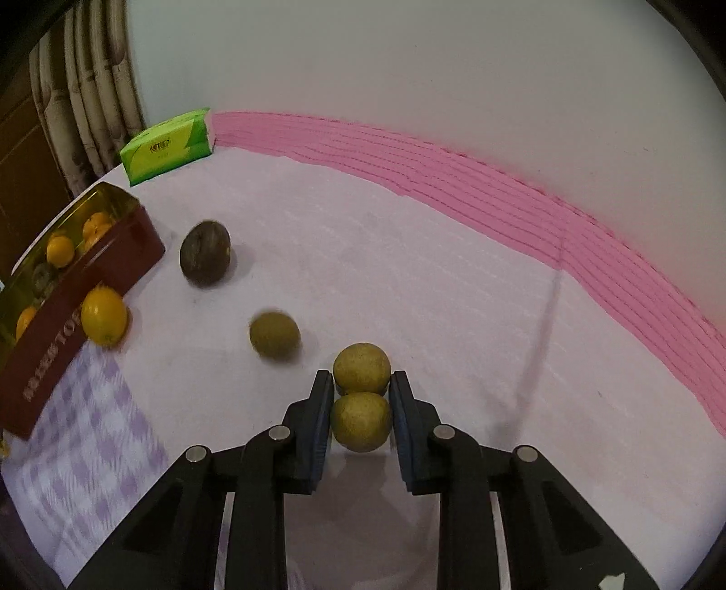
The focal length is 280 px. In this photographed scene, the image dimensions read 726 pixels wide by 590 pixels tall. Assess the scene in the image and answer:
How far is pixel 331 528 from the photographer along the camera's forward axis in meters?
0.09

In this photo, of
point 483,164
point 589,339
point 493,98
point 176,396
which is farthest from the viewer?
point 483,164

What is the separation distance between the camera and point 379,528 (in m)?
0.09

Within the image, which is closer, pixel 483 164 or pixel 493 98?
pixel 493 98

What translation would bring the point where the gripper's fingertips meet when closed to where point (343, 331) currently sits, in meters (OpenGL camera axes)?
(-0.010, 0.024, -0.017)

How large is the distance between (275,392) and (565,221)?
0.30 m

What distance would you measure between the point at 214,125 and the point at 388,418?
0.56 metres

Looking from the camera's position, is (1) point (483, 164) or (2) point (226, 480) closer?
(2) point (226, 480)

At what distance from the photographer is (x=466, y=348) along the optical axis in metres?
0.14

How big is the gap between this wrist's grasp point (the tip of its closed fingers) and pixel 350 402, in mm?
29

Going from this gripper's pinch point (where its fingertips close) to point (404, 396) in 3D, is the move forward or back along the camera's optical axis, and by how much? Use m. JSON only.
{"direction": "back", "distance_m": 0.031}

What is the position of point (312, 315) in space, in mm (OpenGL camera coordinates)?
(-26, -4, -151)

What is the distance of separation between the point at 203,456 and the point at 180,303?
124 mm

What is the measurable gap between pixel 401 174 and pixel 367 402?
0.731 feet

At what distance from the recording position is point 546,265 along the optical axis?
0.18 m

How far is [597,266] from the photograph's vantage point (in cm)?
18.9

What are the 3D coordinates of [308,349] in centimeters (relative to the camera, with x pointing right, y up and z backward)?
(-2.7, -2.1, -13.9)

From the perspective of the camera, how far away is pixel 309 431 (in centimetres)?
7.9

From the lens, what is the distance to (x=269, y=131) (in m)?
0.34

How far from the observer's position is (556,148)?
0.715ft

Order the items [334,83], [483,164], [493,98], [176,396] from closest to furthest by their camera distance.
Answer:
[176,396] → [493,98] → [483,164] → [334,83]

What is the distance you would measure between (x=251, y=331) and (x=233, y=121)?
484 millimetres

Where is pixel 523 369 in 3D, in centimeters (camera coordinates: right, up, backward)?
(8.9, -3.4, -13.3)

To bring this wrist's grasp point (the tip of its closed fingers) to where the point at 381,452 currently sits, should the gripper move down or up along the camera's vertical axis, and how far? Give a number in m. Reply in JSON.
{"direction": "down", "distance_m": 0.026}

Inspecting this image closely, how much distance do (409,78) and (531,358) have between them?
0.34 metres

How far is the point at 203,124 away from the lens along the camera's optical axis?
0.846ft

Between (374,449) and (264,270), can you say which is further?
(264,270)
